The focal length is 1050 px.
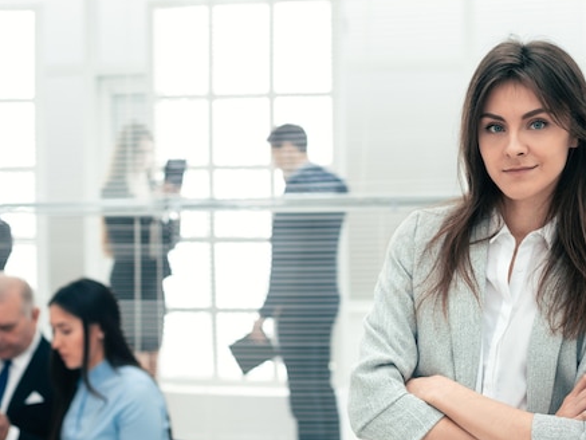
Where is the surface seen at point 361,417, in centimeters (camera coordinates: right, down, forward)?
(10, 29, 153)

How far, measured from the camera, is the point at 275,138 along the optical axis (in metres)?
2.89

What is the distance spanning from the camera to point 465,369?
1.51 metres

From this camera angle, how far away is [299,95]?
287cm

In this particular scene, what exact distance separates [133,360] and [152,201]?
1.46ft

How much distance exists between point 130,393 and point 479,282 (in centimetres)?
140

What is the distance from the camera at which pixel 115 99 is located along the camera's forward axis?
2.95 m

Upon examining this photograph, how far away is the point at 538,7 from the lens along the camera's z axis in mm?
2754

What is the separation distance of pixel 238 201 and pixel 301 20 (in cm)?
52

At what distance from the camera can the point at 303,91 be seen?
113 inches

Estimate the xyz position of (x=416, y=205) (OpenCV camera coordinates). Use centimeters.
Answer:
(34, -4, 284)

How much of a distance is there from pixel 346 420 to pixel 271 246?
1.72 feet

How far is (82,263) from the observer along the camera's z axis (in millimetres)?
2977

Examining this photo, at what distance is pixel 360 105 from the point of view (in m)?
2.85

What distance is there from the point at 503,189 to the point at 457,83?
4.36 ft

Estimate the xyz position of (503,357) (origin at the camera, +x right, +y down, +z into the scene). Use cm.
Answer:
(31, 20, 153)

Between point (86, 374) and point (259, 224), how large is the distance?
0.61 metres

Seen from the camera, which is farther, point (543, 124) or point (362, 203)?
point (362, 203)

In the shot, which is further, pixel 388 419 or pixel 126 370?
pixel 126 370

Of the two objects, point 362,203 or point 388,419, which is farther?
point 362,203

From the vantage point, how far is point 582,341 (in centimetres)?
152
